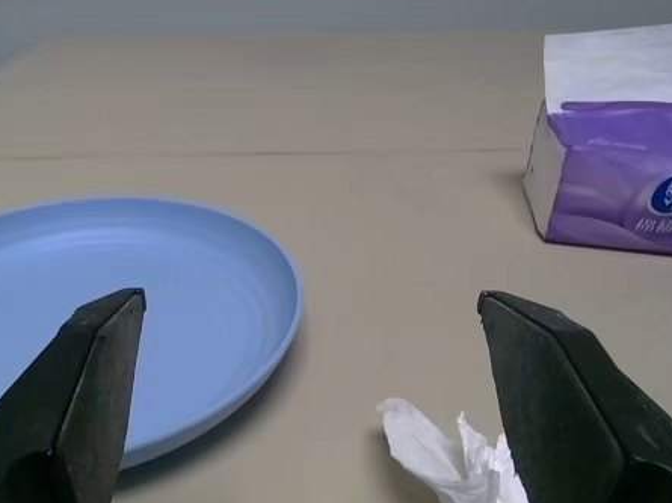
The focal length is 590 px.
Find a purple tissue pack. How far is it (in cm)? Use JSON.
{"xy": [636, 172], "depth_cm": 30.0}
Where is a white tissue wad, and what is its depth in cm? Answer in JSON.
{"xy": [474, 479], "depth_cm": 16.8}
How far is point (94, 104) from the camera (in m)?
0.607
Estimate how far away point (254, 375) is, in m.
0.200
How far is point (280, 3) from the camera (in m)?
1.243
